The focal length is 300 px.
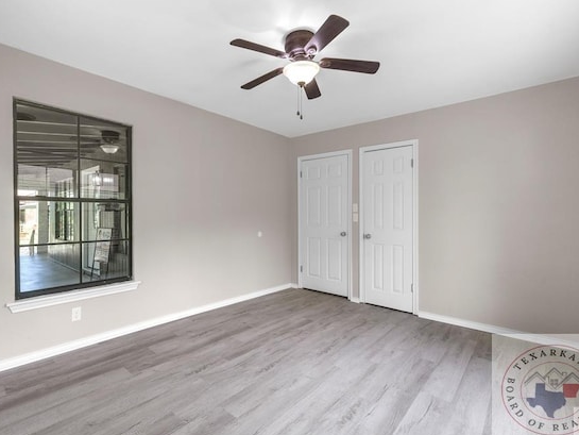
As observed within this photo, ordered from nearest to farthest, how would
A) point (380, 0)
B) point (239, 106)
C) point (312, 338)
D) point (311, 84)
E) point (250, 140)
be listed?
point (380, 0)
point (311, 84)
point (312, 338)
point (239, 106)
point (250, 140)

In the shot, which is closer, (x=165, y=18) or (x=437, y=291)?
(x=165, y=18)

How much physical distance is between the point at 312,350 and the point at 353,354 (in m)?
0.37

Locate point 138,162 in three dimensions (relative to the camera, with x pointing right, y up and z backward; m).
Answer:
(-1.65, 0.60, -3.14)

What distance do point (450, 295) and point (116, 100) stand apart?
14.2ft

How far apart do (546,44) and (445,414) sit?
2846 millimetres

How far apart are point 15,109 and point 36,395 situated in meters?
2.25

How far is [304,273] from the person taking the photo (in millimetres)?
5018

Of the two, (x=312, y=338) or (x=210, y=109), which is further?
(x=210, y=109)

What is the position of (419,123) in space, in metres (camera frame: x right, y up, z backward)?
(1.63, 1.18, -3.84)

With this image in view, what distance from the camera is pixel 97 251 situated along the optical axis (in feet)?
9.63

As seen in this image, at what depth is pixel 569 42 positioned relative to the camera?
7.87 feet

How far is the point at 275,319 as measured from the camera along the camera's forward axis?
358cm

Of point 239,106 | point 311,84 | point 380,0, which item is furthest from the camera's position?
point 239,106

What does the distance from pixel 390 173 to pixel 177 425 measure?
3578mm

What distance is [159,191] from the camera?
131 inches

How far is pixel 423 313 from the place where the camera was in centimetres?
380

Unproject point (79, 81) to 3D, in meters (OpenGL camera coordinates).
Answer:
(-1.99, 1.29, -2.69)

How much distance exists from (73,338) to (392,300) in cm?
366

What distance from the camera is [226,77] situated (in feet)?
9.45

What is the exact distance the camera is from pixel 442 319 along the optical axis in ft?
12.1

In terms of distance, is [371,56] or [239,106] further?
[239,106]

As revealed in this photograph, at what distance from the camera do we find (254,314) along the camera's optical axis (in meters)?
3.74
